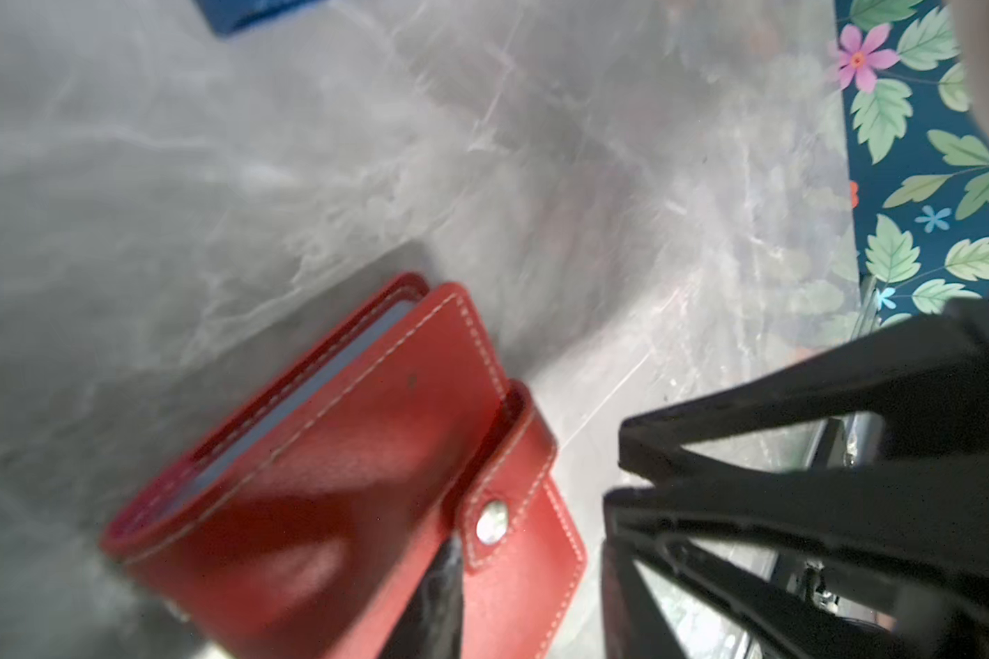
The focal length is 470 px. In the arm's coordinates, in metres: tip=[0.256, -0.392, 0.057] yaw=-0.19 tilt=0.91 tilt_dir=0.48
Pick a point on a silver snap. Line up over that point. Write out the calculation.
Silver snap: pixel (494, 521)
Where the gripper would land: (488, 531)
Offset right in the picture ≈ 0.003 m
Offset up in the picture ≈ 0.001 m
Picture right, in the arm's axes = (cos(yaw), sin(yaw)) = (cos(-0.19), sin(-0.19)) = (0.982, -0.189)
Picture up, in the arm's axes = (-sin(yaw), cos(yaw)) = (0.189, 0.982)
Move = offset right · picture right + offset up · picture up = 0.003 · (0.982, -0.189) + 0.001 · (0.189, 0.982) = (0.003, 0.000) m
Target = tip + move = (0.256, -0.392) + (0.003, 0.000) = (0.259, -0.392) m
Distance to move = √(0.003² + 0.000²) = 0.003 m
Lined up to begin with (within 0.02 m)? 0.003 < 0.02, so yes
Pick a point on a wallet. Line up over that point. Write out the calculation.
Wallet: pixel (387, 457)
Where the gripper would land: (488, 531)
Offset right in the picture ≈ -0.024 m
Offset up in the picture ≈ 0.021 m
Picture right, in the arm's axes = (cos(yaw), sin(yaw)) = (cos(-0.19), sin(-0.19)) = (0.982, -0.189)
Picture up, in the arm's axes = (-sin(yaw), cos(yaw)) = (0.189, 0.982)
Move = offset right · picture right + offset up · picture up = -0.024 · (0.982, -0.189) + 0.021 · (0.189, 0.982) = (-0.020, 0.025) m
Target = tip + move = (0.256, -0.392) + (-0.020, 0.025) = (0.236, -0.367) m
Distance to move = √((-0.020)² + 0.025²) = 0.032 m
Lined up to begin with (within 0.02 m)? 0.032 ≥ 0.02, so no
